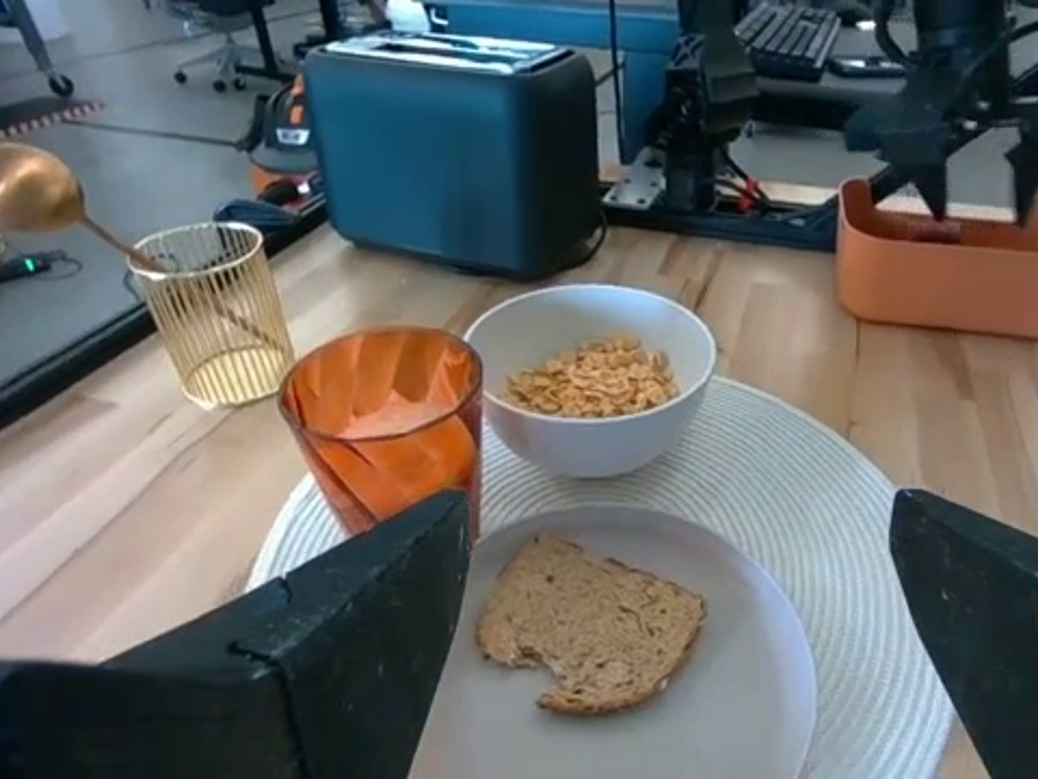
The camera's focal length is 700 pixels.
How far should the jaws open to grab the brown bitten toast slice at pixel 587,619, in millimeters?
Around 97 millimeters.
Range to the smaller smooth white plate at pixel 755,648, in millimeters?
Around 322 millimeters.
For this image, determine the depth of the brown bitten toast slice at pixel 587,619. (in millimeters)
Around 328 millimeters.
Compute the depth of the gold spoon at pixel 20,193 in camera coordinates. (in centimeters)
Around 39.1 centimeters.
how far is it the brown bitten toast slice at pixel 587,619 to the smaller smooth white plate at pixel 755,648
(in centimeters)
Around 7.9 centimeters.
